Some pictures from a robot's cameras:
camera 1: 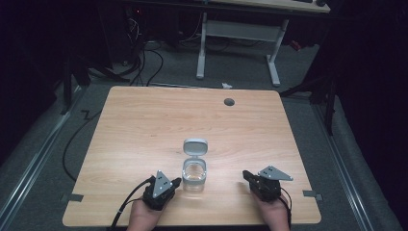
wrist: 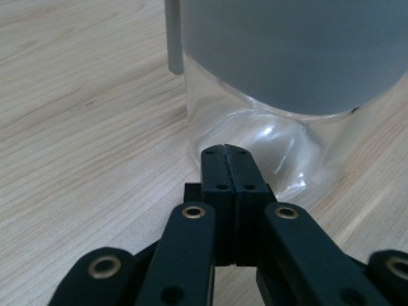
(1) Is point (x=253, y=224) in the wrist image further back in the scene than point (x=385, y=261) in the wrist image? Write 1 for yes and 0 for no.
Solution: 1
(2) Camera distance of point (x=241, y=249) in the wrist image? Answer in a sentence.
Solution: The depth of point (x=241, y=249) in the wrist image is 0.085 metres.
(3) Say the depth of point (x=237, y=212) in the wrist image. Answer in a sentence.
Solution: Point (x=237, y=212) in the wrist image lies at roughly 0.083 metres from the camera.
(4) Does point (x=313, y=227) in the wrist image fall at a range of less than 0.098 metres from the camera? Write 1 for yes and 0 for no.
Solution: 1
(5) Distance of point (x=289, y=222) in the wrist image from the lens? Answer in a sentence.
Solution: The estimated depth of point (x=289, y=222) in the wrist image from the camera is 0.070 metres.
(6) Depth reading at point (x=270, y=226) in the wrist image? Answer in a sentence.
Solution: Point (x=270, y=226) in the wrist image has a depth from the camera of 0.070 metres.
